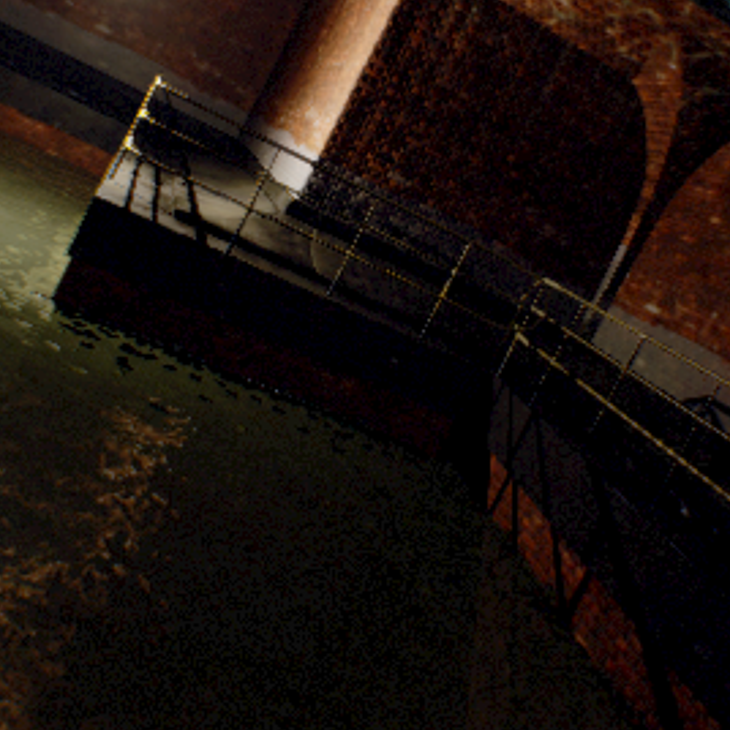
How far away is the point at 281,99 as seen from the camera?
16884 mm

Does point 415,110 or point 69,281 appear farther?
point 415,110

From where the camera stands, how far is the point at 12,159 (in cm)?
1795

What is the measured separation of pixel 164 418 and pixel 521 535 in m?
4.06

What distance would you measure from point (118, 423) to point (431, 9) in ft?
21.8

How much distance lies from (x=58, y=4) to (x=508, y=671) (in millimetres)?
17326

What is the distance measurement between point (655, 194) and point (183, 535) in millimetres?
7998

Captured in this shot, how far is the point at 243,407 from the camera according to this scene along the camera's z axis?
1017cm

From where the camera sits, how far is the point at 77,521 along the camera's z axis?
33.4 ft

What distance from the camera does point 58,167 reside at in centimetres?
1820

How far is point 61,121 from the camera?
17.8 metres

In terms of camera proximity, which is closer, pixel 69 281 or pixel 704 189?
pixel 69 281

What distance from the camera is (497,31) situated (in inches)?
454

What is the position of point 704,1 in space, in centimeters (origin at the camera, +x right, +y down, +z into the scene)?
(310, -333, 738)

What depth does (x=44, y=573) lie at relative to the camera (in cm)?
1031

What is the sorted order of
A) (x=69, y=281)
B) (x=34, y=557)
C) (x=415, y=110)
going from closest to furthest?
(x=69, y=281) < (x=34, y=557) < (x=415, y=110)

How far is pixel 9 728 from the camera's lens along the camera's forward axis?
9.38 meters

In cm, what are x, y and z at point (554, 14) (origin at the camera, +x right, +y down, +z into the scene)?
(259, -481, 1119)

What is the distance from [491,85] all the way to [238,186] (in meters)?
4.44

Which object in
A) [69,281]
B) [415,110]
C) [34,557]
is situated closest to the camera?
[69,281]

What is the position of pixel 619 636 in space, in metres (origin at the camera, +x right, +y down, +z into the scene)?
(2.06, 2.10, 7.36)

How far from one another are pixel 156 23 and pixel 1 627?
1445 centimetres
